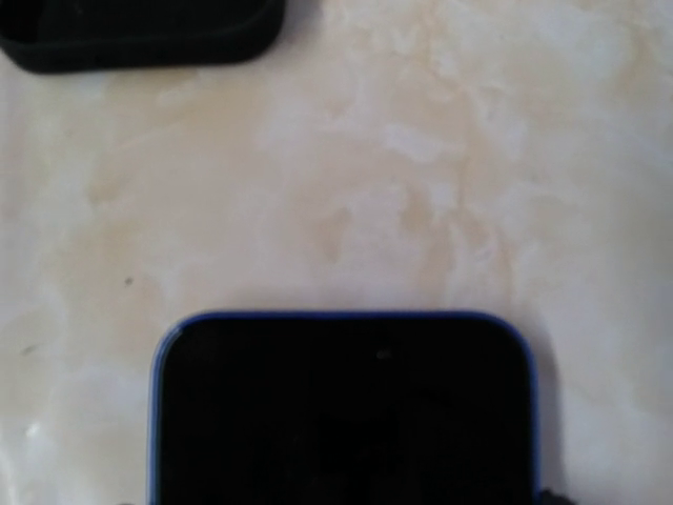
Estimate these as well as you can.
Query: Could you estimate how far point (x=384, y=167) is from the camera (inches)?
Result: ~4.6 inches.
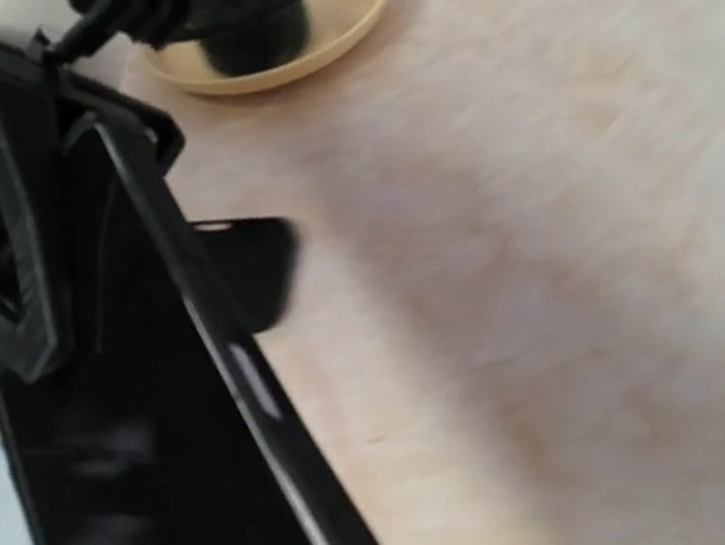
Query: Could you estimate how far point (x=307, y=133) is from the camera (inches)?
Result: ~21.2 inches.
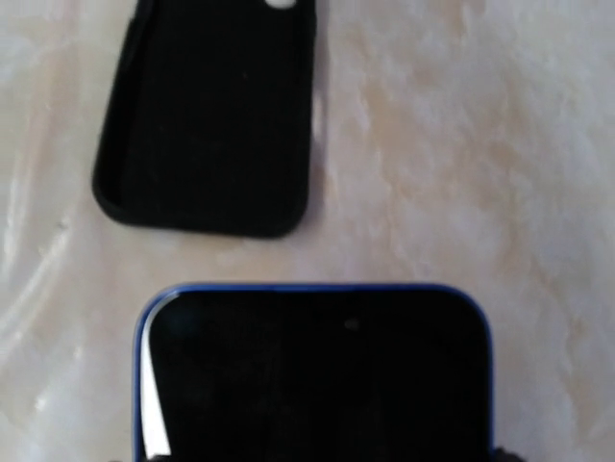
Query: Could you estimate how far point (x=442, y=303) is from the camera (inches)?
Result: ~3.6 inches.
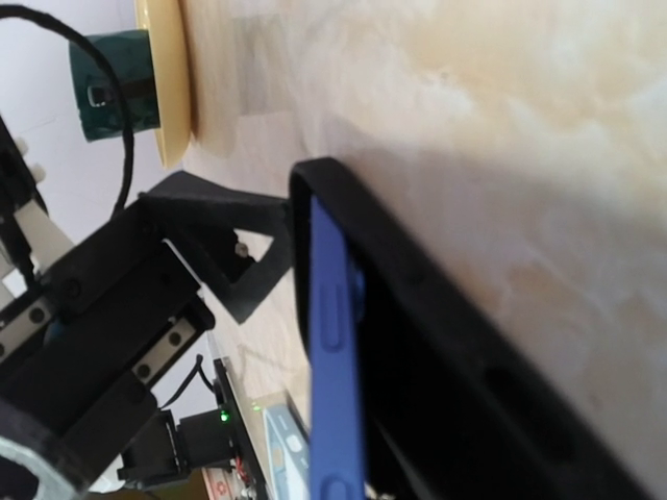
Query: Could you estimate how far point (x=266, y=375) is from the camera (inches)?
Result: ~13.5 inches.
